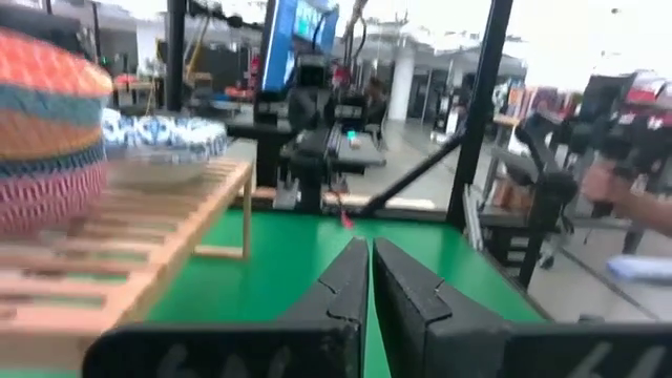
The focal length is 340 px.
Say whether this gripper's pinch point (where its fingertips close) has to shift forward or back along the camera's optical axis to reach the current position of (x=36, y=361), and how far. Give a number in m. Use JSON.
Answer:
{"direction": "forward", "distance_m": 0.066}

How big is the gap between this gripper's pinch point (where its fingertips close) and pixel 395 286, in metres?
0.034

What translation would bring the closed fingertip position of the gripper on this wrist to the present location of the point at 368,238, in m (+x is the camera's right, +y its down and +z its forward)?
(0.051, 0.078, 0.610)

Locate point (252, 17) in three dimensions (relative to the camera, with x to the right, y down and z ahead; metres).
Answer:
(-0.320, -0.650, 1.252)

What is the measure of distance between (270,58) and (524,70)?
3.819 metres

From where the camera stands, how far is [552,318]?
0.507 meters

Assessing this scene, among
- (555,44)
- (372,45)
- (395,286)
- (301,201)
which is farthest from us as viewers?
(372,45)

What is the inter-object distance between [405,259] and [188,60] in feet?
4.276

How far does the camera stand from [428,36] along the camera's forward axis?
4832 millimetres

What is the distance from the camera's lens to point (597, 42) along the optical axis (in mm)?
3491

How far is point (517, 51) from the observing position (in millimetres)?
3850

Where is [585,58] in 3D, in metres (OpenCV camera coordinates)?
(2.616, -1.426, 3.569)

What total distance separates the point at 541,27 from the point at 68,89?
4.584 meters

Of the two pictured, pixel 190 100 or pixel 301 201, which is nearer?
pixel 301 201

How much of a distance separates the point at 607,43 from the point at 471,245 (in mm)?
4014

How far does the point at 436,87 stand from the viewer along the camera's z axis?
507.5cm

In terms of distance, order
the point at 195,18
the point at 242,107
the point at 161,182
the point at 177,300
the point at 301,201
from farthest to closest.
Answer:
the point at 242,107, the point at 195,18, the point at 301,201, the point at 177,300, the point at 161,182

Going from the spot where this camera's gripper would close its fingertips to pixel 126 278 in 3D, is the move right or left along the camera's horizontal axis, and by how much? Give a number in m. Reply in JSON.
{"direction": "left", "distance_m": 0.151}

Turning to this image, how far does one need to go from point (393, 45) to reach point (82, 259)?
5.216 m

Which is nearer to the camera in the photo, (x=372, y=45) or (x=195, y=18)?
(x=195, y=18)

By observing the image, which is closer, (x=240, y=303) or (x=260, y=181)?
(x=240, y=303)

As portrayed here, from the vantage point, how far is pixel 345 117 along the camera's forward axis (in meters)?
0.585

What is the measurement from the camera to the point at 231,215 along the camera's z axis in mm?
755

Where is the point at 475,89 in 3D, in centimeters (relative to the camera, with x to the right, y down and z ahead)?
(30.9, -23.4, 76.9)

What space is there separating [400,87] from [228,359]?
17.582 feet

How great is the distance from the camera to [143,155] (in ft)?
1.132

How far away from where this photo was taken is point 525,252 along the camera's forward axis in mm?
869
